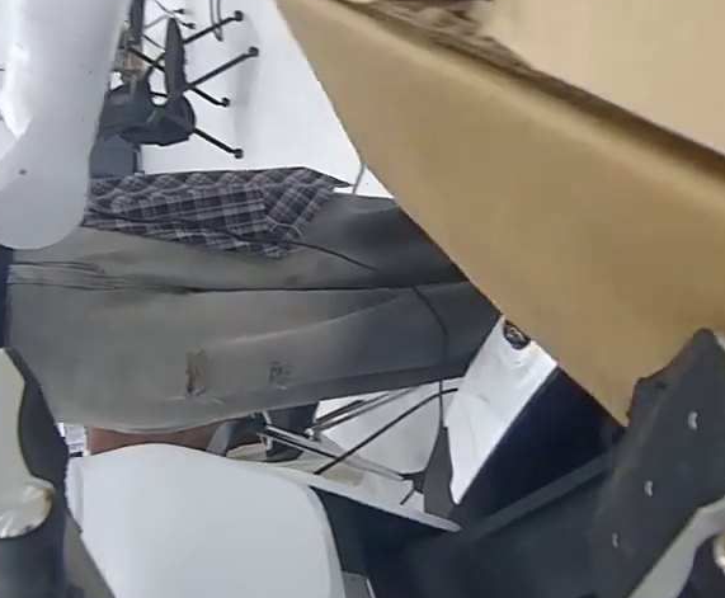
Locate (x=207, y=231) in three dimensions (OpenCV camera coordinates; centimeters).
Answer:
(-23.9, -9.7, 90.7)

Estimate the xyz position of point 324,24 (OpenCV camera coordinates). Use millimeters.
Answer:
(-16, -102, 230)

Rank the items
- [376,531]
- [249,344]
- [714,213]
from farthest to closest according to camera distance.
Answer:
1. [249,344]
2. [376,531]
3. [714,213]

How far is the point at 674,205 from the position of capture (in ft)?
0.33

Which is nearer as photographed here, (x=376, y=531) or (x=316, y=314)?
(x=376, y=531)

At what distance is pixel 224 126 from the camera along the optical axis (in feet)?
11.48

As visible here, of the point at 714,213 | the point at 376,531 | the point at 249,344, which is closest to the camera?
the point at 714,213

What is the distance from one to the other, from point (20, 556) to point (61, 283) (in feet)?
2.57

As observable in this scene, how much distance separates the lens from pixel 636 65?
100mm

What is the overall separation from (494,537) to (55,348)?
605mm

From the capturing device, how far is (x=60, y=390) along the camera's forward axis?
2.479ft

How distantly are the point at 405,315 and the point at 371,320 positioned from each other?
0.05 meters

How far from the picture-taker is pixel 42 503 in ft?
0.26

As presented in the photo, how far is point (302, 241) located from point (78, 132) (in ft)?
1.52

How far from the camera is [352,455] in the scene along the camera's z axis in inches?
54.39

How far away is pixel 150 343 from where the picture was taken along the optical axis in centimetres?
81.2

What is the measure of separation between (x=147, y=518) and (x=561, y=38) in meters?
0.39

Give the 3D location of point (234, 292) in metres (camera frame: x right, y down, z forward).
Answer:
(-0.191, -0.005, 0.869)

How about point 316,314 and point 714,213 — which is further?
point 316,314

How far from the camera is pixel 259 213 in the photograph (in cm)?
93.7

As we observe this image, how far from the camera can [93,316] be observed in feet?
2.58

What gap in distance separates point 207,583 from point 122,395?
1.490 feet
